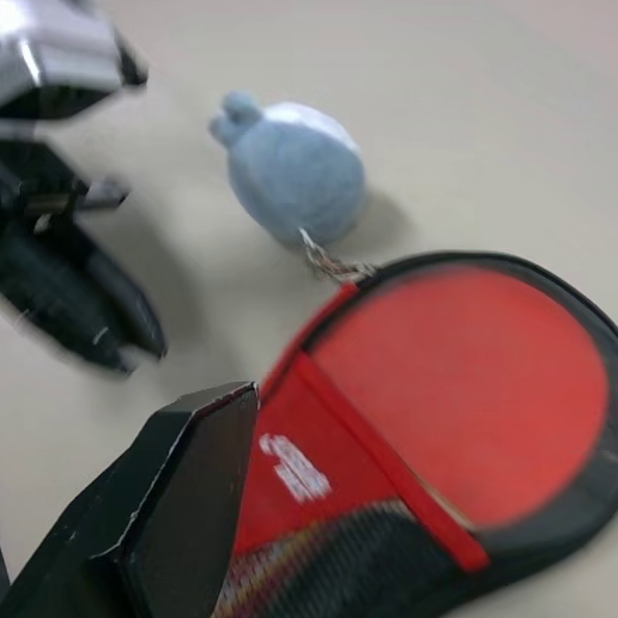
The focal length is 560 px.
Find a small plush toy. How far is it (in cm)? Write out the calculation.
Pixel: (294, 165)
Edges: (271, 106), (324, 243)
Size in the image = sqrt((324 - 271)^2 + (243 - 106)^2) = 147 px
Actual size ≈ 7.6 cm
Distance = focal length * actual size / size in the image = 560 * 7.6 / 147 = 29.0 cm
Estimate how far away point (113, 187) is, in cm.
24.9
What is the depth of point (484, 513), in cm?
23.6
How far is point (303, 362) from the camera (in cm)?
26.5
